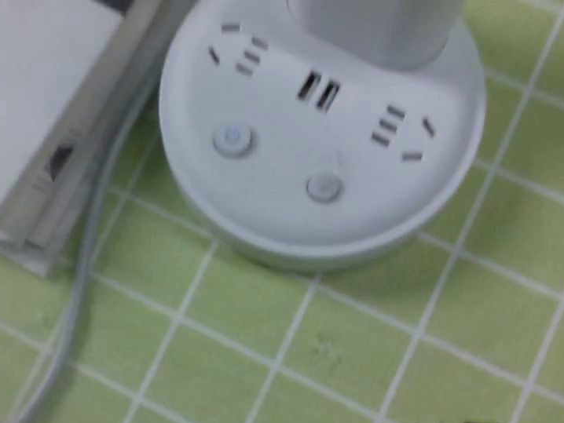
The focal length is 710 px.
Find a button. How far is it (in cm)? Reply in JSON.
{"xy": [232, 136], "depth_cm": 29.5}
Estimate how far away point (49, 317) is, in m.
0.324
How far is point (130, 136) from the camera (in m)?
0.336
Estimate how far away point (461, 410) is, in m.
0.302
